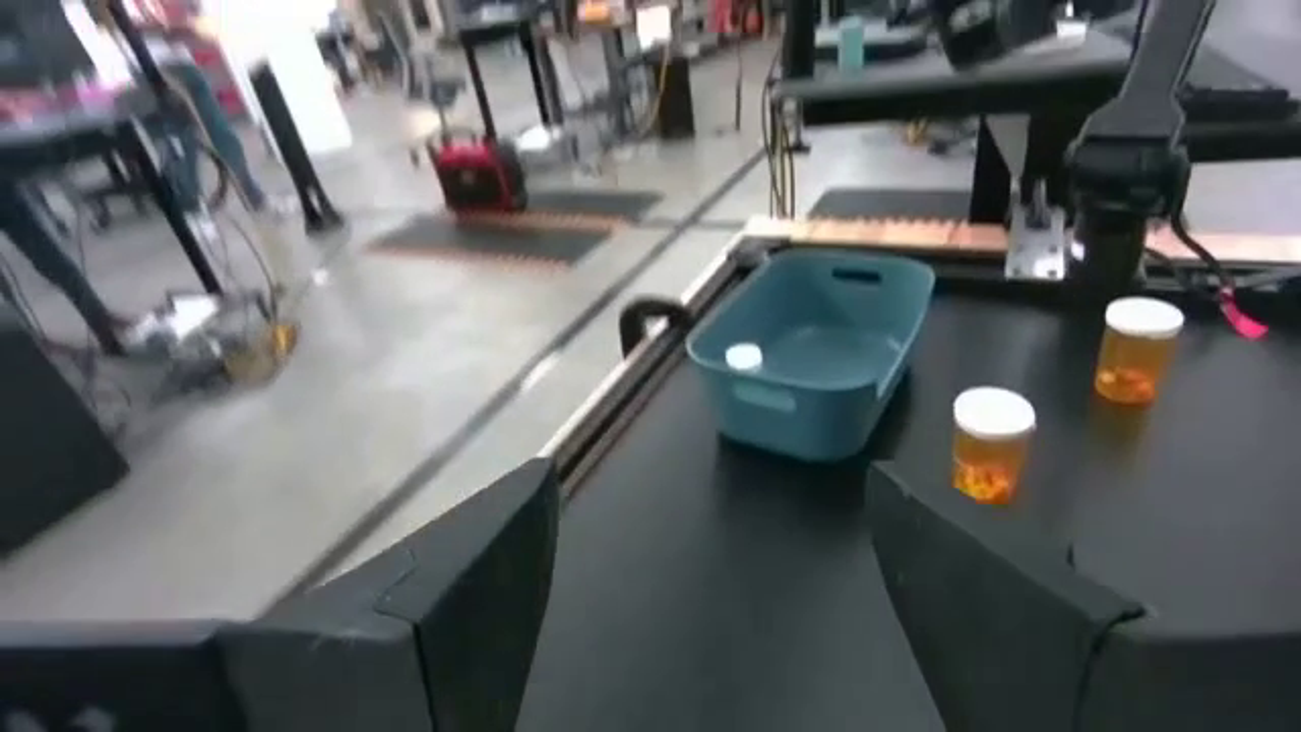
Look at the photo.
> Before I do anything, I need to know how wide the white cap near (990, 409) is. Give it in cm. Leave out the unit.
4.5
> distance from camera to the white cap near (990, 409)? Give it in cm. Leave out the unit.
40.5
